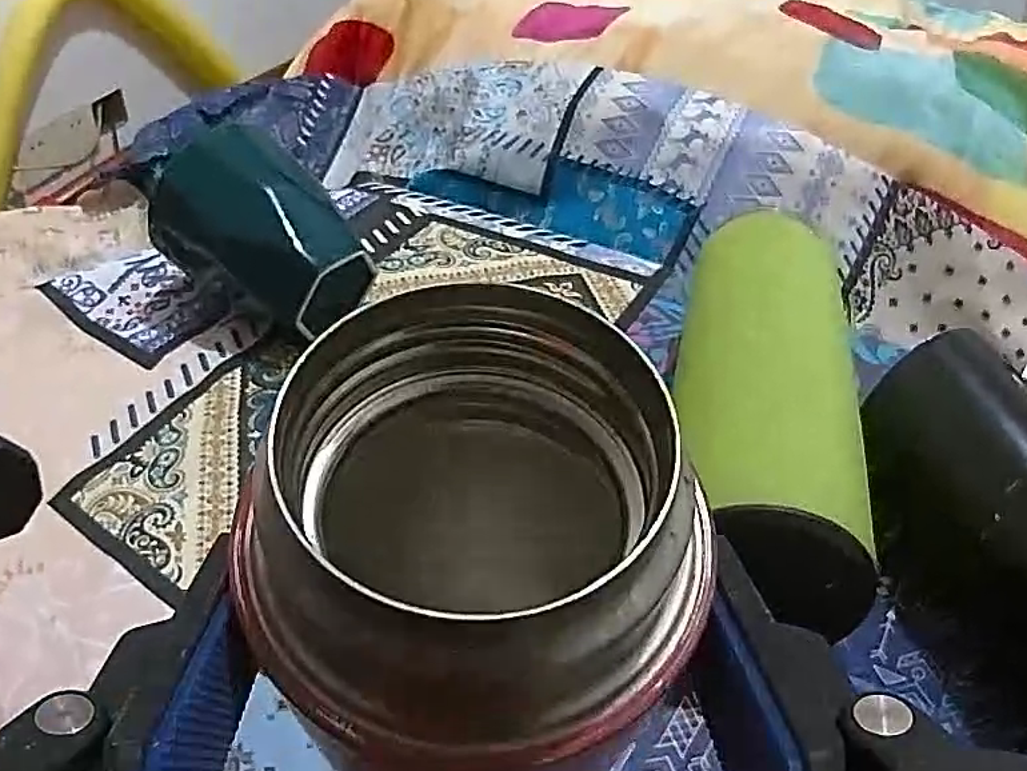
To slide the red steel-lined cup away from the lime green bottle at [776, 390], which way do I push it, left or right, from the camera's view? left
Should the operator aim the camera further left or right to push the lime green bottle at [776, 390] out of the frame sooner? left
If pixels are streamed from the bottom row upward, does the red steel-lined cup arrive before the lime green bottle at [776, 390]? yes
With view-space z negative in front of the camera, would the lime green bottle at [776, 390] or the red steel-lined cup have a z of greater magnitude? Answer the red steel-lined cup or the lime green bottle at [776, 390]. the lime green bottle
